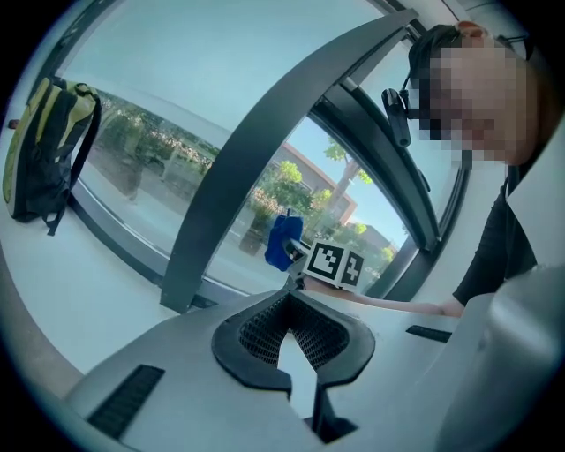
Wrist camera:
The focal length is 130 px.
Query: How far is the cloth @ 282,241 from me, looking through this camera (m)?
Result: 0.33
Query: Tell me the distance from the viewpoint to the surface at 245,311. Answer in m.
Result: 0.07
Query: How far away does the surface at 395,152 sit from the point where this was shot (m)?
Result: 0.29
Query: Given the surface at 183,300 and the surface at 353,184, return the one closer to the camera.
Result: surface at 183,300
